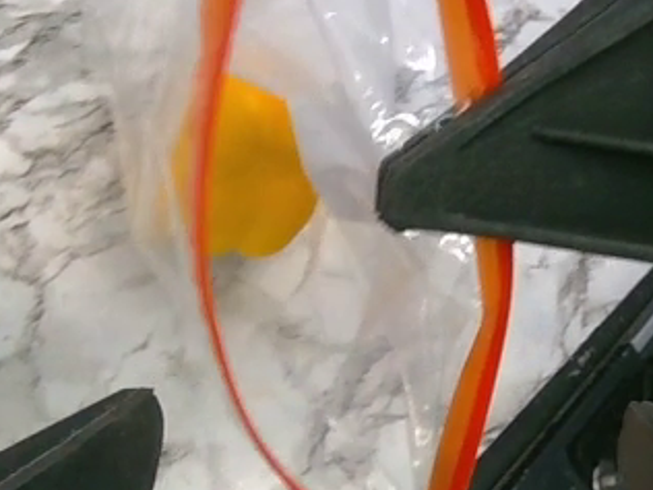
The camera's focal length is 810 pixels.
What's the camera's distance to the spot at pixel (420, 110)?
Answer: 504 mm
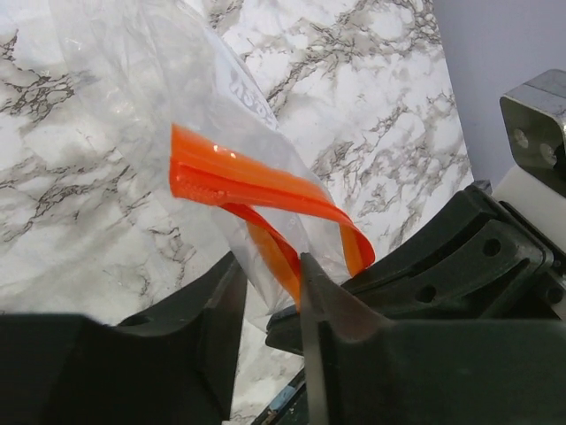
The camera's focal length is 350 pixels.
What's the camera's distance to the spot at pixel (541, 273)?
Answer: 135 mm
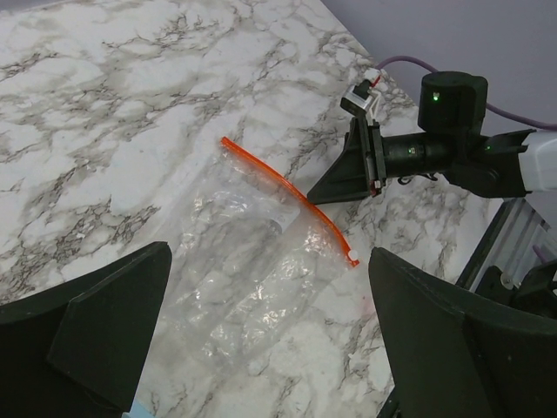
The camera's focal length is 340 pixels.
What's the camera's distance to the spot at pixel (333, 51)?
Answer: 669 mm
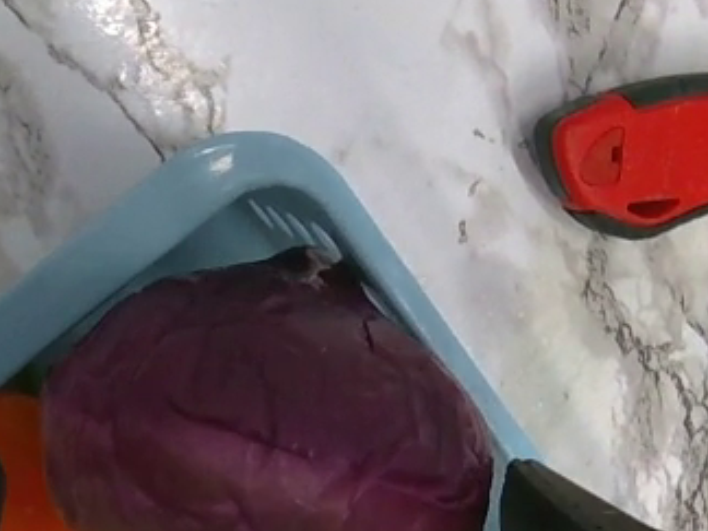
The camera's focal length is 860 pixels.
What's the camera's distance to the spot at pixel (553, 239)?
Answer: 250 mm
